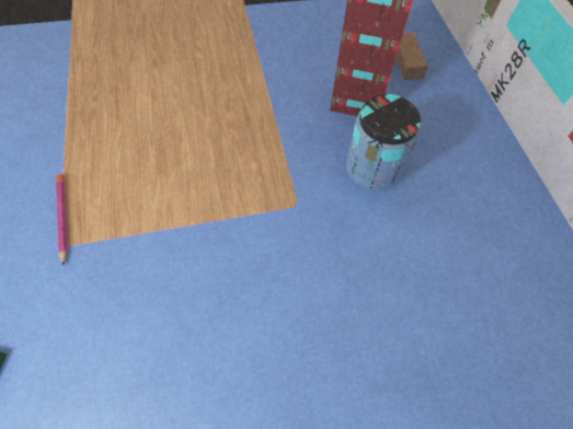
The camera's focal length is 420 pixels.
Length of the straight line joining the jar near column 382, row 141 and point column 318, row 96? Measure in metres.
=> 0.214 meters
Length of the straight line joining the pencil near column 61, row 217 and point column 380, row 43? Measure in metres.
=> 0.462 meters
Length of the straight line joining point column 525, row 10 and the box near column 411, row 58? Measure in metres.
=> 0.172 meters
Length of the straight line joining point column 155, row 117 and point column 419, row 78? Measure in metres.
=> 0.434 meters
Length of the straight line joining point column 330, row 383 and point column 364, row 91? Measure in metres.
=> 0.400 meters
which is nearer, the box near column 411, row 58 or the jar near column 382, row 141
=> the jar
Is the distance from the camera to the pencil near column 61, row 217 smaller than the distance from the camera to point column 330, row 383?
=> no
Point column 318, row 96: more than 1 meter from the lens or not?
=> no
